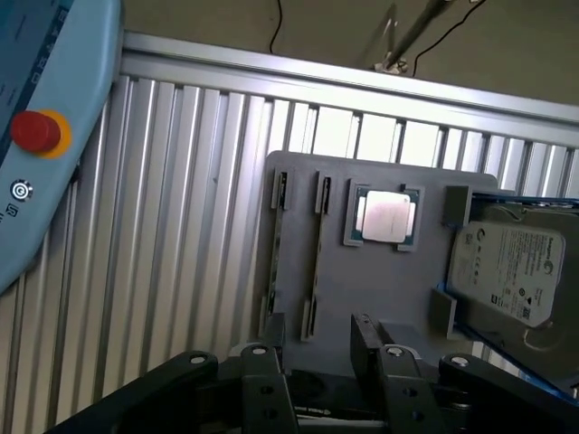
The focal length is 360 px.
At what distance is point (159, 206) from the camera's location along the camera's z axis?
323mm

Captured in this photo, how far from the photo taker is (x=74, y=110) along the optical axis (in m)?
0.27

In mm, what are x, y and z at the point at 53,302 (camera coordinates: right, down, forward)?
(-216, 75, 324)

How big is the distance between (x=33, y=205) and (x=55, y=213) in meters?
0.04

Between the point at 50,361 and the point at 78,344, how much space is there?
3.2cm

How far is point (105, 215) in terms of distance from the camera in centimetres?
32.0

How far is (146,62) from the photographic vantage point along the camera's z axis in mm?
312

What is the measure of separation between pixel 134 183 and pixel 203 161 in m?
0.07

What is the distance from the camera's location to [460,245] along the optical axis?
0.30 metres

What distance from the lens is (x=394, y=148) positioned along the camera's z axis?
0.32 meters

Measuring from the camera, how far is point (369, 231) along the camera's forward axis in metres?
0.30

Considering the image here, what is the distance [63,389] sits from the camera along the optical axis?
33.1 cm

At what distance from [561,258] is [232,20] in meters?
1.18

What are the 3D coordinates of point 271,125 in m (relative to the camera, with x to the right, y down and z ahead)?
(-0.015, -0.086, 0.319)

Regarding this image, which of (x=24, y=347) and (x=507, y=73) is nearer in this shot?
(x=24, y=347)

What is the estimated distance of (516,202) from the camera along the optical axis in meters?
0.24

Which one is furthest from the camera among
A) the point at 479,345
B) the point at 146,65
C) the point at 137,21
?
the point at 137,21

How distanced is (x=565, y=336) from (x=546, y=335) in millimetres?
13

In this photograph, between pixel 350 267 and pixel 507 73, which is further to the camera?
pixel 507 73

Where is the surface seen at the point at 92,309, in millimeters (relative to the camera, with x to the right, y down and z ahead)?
(-181, 82, 326)

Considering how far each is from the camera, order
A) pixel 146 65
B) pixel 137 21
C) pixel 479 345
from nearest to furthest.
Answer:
pixel 146 65
pixel 479 345
pixel 137 21

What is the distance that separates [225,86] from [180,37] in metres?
0.97
